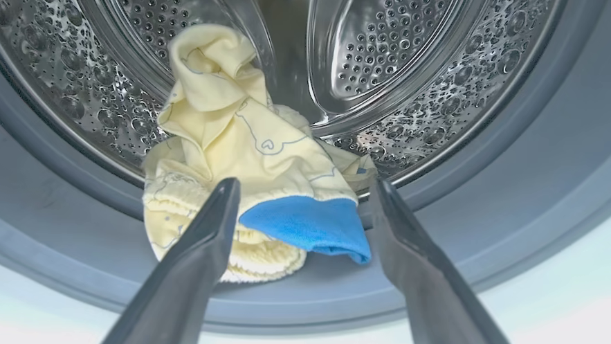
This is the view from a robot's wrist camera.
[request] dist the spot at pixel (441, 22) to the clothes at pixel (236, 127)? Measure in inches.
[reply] About 12 inches apart.
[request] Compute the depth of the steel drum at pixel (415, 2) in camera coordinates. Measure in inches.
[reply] Somewhere near 16 inches.
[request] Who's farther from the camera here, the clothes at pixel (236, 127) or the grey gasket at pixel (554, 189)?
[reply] The clothes is further.
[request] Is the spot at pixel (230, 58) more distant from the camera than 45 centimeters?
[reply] No.
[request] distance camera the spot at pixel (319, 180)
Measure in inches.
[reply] I'd say 9 inches.
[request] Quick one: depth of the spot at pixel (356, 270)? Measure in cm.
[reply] 19 centimeters or so.
